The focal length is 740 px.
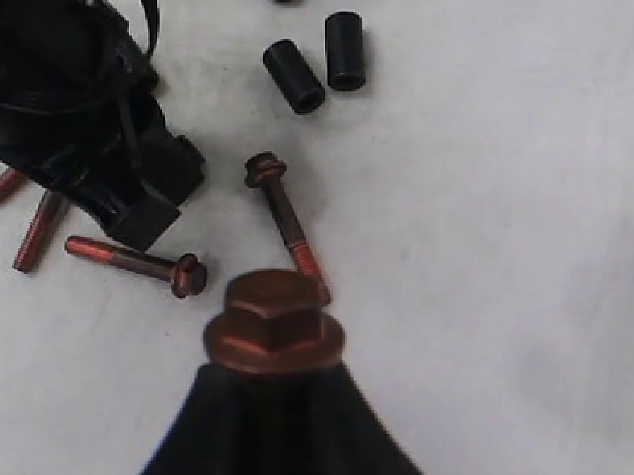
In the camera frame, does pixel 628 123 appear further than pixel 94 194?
Yes

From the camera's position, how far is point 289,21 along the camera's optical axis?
1.200ft

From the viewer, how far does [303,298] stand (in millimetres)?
102

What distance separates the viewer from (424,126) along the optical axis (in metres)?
0.335

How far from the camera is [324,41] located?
1.175 ft

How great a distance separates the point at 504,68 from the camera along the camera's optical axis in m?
0.335

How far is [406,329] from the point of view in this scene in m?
0.312

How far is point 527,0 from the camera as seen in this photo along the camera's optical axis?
0.343m

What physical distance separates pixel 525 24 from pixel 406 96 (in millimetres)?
61

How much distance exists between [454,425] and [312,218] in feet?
0.342

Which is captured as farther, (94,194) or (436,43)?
(436,43)

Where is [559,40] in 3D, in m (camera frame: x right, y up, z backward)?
(0.107, 0.088, -0.334)

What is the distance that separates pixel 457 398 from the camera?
0.984 feet

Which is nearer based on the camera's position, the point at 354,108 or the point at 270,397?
the point at 270,397

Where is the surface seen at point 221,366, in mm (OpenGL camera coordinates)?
(-13, -17, -99)

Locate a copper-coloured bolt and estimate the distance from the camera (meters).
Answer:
(276, 318), 0.099 meters

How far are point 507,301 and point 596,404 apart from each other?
4.8cm

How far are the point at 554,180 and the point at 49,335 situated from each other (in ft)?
0.771
